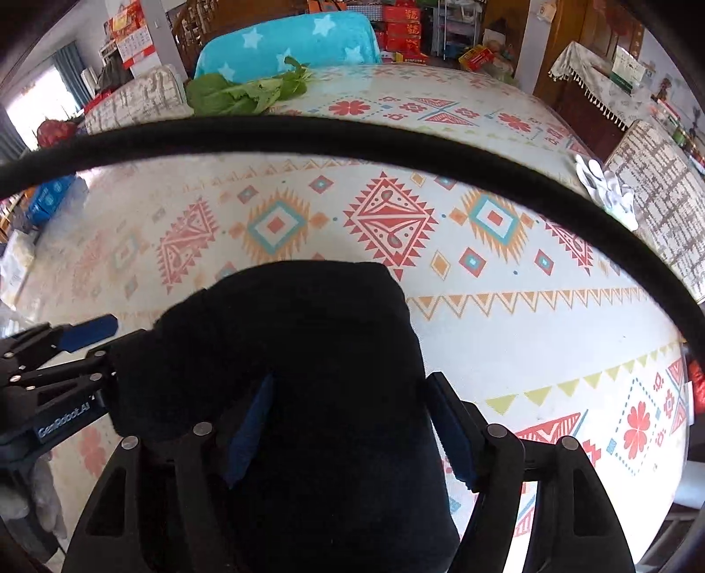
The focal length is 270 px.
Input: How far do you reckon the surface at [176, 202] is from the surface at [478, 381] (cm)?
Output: 32.5 cm
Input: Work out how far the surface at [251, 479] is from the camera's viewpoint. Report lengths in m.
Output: 0.083 m
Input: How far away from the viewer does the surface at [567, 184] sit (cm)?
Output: 22.1 cm
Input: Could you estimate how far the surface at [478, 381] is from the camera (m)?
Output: 0.150 m
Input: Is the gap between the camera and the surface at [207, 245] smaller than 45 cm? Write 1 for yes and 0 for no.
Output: 1
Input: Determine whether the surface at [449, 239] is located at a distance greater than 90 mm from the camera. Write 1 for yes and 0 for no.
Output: 1
